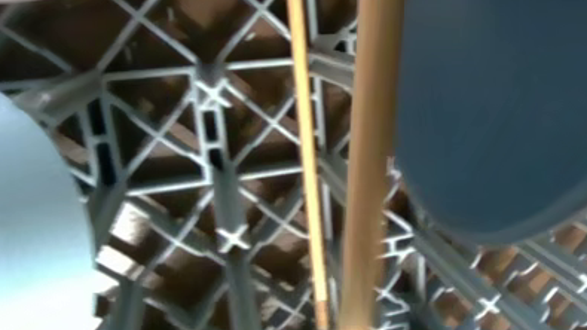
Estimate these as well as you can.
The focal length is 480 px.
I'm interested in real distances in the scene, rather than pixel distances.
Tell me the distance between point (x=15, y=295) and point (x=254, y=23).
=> 15.0 centimeters
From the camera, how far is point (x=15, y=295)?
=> 13.0 centimeters
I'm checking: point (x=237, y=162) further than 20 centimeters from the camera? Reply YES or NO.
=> YES
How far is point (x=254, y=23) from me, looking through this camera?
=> 23.0 centimeters
